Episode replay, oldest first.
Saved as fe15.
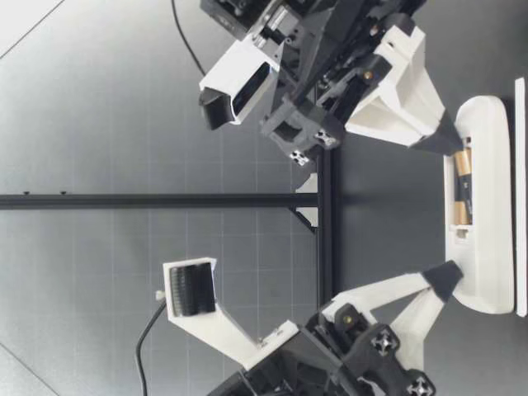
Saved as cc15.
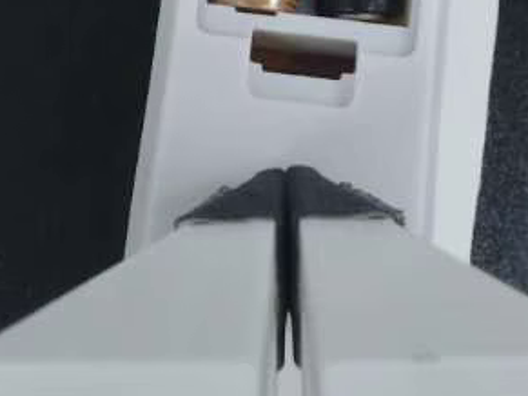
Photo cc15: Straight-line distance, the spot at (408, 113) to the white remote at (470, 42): 2 cm.
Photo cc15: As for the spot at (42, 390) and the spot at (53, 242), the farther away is the spot at (53, 242).
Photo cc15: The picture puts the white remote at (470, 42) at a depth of 19 cm.
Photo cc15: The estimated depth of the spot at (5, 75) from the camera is 20 cm.
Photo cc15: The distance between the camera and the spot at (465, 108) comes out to 19 cm.
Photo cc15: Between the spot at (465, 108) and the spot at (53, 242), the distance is 7 cm.
